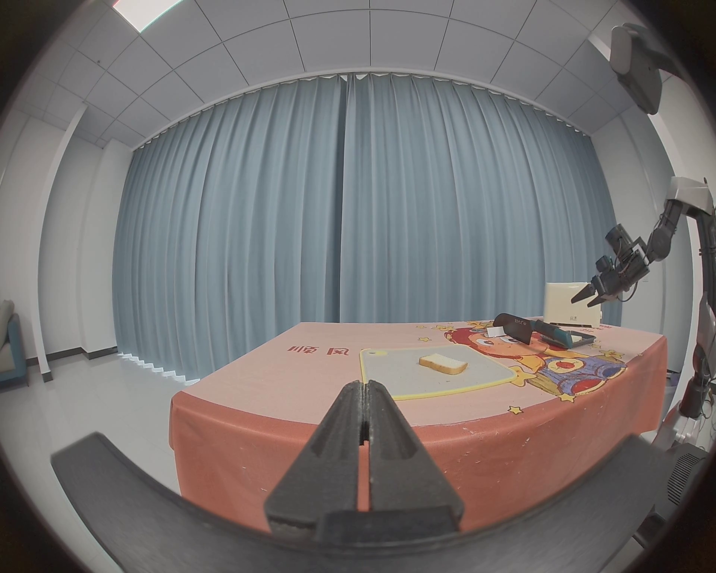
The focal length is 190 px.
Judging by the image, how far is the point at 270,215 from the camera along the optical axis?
4.150 feet

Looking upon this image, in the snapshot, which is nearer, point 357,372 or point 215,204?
point 357,372

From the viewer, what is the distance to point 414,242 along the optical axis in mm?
1219

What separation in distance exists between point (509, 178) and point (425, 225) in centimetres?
85.7

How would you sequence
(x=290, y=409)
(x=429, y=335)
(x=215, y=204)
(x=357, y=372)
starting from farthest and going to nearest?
(x=215, y=204), (x=429, y=335), (x=357, y=372), (x=290, y=409)

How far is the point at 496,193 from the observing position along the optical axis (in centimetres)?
115.9

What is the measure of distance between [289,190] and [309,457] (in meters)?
1.49

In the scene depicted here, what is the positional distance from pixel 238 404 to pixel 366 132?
5.480 ft

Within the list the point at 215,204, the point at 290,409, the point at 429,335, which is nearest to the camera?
the point at 290,409

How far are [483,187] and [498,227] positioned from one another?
1.018 feet

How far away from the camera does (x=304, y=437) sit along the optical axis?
0.16 m

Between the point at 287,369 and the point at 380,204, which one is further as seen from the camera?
the point at 380,204

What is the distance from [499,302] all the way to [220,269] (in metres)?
2.08

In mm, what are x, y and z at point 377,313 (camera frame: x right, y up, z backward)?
(132, -179, -1223)

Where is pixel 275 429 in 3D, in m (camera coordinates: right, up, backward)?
(-0.085, -0.150, -0.165)

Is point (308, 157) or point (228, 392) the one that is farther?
point (308, 157)

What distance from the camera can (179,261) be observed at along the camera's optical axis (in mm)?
1307

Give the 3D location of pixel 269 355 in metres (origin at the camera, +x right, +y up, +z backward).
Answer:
(-0.187, -0.149, -0.381)

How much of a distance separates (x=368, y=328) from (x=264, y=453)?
0.53 meters

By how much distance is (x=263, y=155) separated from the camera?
4.079 ft

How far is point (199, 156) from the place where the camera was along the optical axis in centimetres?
130.5

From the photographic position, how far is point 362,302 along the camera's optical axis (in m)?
1.24

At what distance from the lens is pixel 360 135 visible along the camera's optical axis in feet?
4.02
